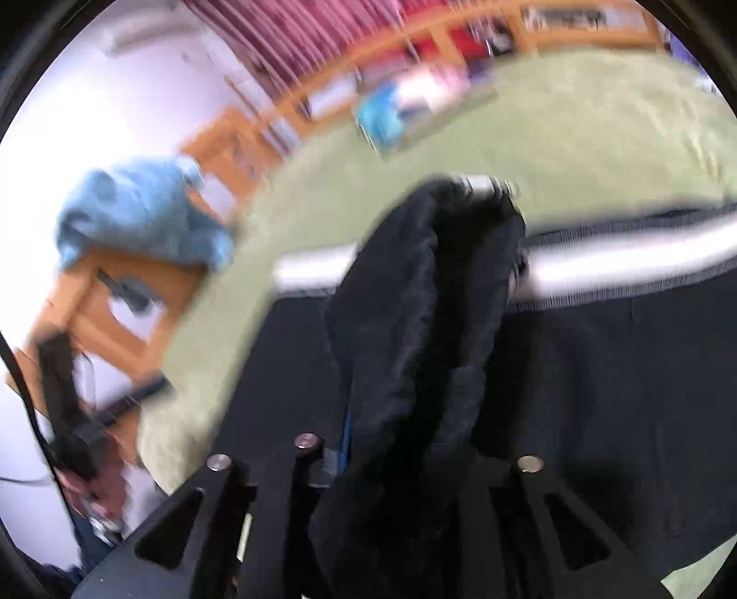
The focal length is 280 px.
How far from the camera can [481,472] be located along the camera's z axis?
70 millimetres

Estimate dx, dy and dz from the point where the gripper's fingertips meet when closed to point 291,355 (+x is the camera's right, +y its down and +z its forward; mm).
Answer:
(-90, 7, 167)

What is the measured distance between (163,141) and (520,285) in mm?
1960

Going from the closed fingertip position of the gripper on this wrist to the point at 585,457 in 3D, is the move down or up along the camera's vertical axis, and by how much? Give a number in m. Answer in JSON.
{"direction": "down", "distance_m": 0.042}

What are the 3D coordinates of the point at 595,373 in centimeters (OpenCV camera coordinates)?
(13.4, 3.6, 13.1)

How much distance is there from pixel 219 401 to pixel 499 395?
358 millimetres

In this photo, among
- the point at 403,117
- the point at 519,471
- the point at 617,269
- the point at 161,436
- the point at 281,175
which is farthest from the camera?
the point at 281,175

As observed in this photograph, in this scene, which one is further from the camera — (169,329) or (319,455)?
(169,329)

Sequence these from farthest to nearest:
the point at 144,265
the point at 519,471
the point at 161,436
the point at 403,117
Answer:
1. the point at 144,265
2. the point at 403,117
3. the point at 161,436
4. the point at 519,471

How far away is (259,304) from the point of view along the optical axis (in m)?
0.44

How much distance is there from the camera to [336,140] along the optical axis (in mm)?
839

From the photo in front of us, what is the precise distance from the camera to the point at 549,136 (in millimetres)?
298

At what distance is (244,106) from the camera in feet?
5.17

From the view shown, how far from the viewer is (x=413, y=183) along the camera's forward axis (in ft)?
1.31

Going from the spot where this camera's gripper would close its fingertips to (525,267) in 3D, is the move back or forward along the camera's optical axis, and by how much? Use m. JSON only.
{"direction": "forward", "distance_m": 0.068}

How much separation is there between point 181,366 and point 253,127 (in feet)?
3.36

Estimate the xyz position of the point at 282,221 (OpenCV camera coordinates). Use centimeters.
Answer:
(-21.8, -22.3, 63.0)

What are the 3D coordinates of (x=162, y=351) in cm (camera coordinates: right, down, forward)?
(-58.0, 10.1, 61.8)

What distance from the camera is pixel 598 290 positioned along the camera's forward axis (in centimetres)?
15.5

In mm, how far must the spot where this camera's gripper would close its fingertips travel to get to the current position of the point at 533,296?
136

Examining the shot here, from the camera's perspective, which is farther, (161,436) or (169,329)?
(169,329)

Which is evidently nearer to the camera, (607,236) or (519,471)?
(519,471)

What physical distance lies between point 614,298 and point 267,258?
22.00 inches

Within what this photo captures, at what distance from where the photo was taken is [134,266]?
0.59 meters

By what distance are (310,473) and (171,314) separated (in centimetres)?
82.2

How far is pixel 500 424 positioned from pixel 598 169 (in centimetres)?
30.7

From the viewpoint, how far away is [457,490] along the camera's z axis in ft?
0.21
